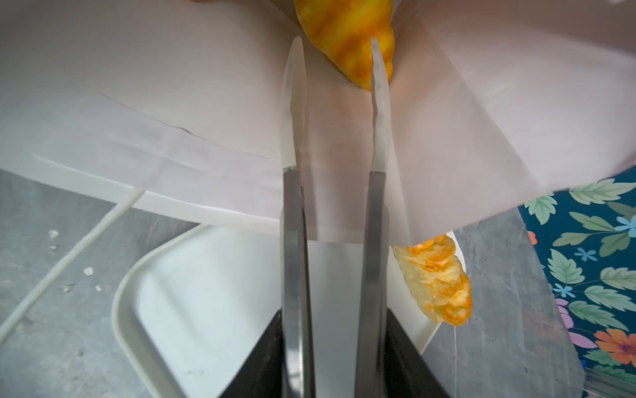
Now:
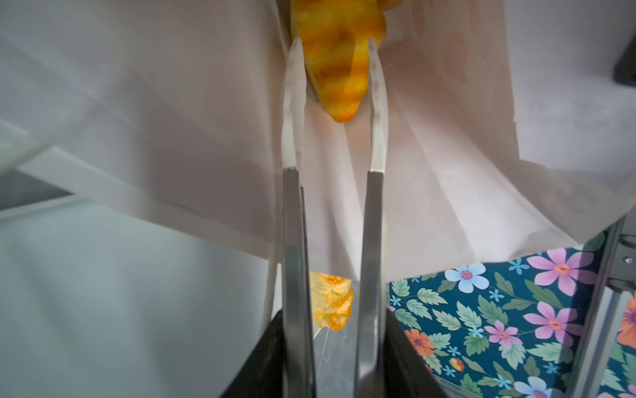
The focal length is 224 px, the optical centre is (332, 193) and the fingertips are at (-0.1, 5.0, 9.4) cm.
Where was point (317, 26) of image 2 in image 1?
[318, 12]
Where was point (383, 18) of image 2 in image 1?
out of view
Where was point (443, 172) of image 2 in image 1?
[490, 92]
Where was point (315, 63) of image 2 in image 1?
[330, 47]
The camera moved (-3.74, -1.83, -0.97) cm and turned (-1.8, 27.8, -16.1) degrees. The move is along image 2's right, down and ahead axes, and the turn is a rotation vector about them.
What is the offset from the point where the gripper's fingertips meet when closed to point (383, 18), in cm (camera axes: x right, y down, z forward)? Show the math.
Same point in image 1: out of view, so can't triangulate
Depth ≈ 14.9 cm
Right of the camera ≈ 3.4 cm
Down from the camera ≈ -10.9 cm
Offset = (right, down, depth) − fingertips = (3.4, -10.9, 14.9) − (-0.1, 5.0, 9.4) = (3.5, -15.9, 5.5) cm
Is that point where the fingertips would close? no
